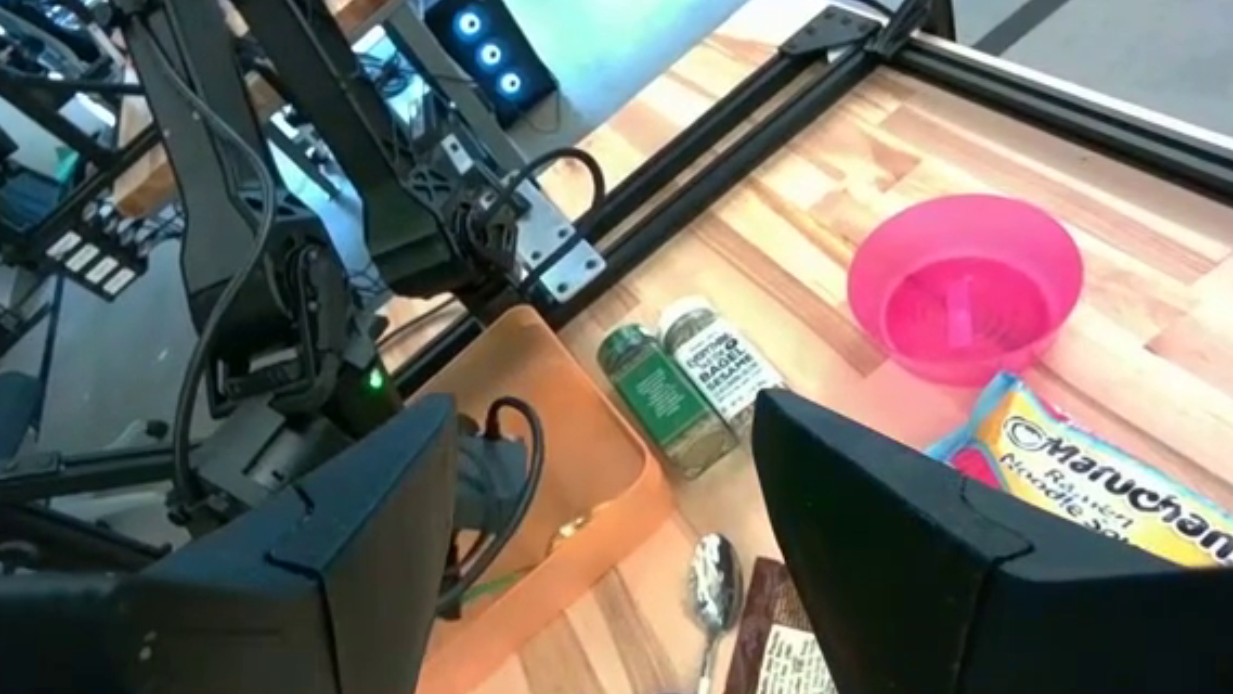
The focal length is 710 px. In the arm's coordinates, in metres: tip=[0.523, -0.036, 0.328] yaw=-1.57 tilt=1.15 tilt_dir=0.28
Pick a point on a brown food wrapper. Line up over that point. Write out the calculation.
Brown food wrapper: pixel (776, 675)
Spot straight below the gripper: below the image
Offset right in the image ≈ -0.076 m
Offset up in the image ≈ 0.039 m
Image right, in the arm's axes = (cos(yaw), sin(yaw)) = (cos(-1.57), sin(-1.57)) = (0.001, -1.000)
Image up, in the arm's axes = (-sin(yaw), cos(yaw)) = (1.000, 0.001)
Move = offset right · image right + offset up · image up = -0.076 · (0.001, -1.000) + 0.039 · (1.000, 0.001) = (0.039, 0.076) m
New position = tip + move = (0.523, -0.036) + (0.039, 0.076) = (0.562, 0.040) m
Distance to move = √(0.039² + 0.076²) = 0.085 m
Lined up before moving (within 0.02 m)? 0.085 ≥ 0.02, so no
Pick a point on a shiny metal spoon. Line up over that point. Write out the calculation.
Shiny metal spoon: pixel (714, 582)
Spot straight below the gripper: below the image
Offset right in the image ≈ -0.096 m
Offset up in the image ≈ 0.086 m
Image right, in the arm's axes = (cos(yaw), sin(yaw)) = (cos(-1.57), sin(-1.57)) = (0.001, -1.000)
Image up, in the arm's axes = (-sin(yaw), cos(yaw)) = (1.000, 0.001)
Move = offset right · image right + offset up · image up = -0.096 · (0.001, -1.000) + 0.086 · (1.000, 0.001) = (0.086, 0.096) m
New position = tip + move = (0.523, -0.036) + (0.086, 0.096) = (0.609, 0.060) m
Distance to move = √(0.086² + 0.096²) = 0.129 m
Lined up before moving (within 0.02 m)? 0.129 ≥ 0.02, so no
